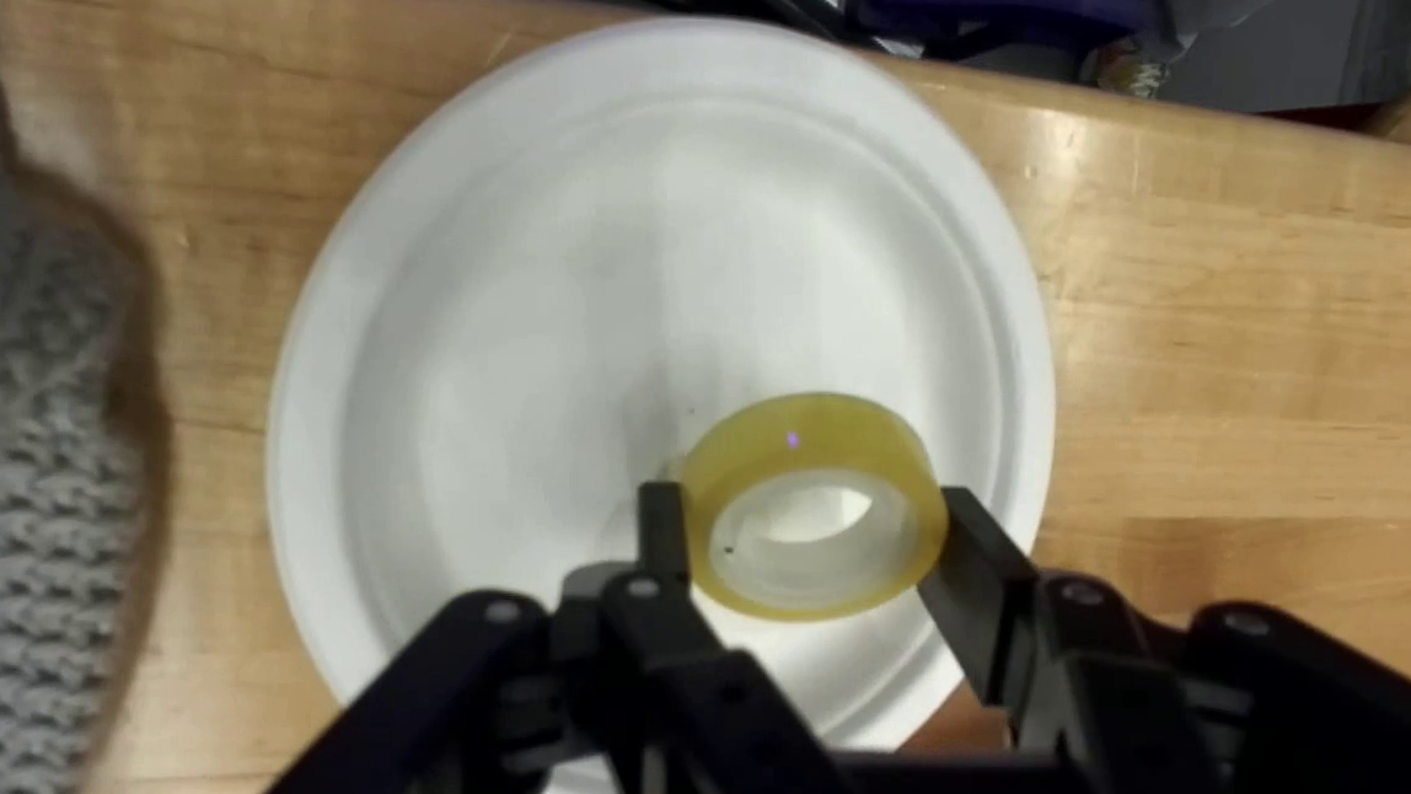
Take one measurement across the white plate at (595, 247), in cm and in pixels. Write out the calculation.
True size ≈ 14.2 cm
Edge pixels: (270, 412), (1019, 240)
Apparent size = √((1019 − 270)² + (412 − 240)²) = 768 px
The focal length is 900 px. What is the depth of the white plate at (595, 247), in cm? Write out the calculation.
Depth = focal length × true size ÷ apparent size = 900 × 14.2 ÷ 768 = 16.6 cm
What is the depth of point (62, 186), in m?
0.149
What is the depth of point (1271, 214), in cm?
22.6
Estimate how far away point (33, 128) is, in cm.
14.7
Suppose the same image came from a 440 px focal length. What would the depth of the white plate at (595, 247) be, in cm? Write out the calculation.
Depth = focal length × true size ÷ apparent size = 440 × 14.2 ÷ 768 = 8.1 cm
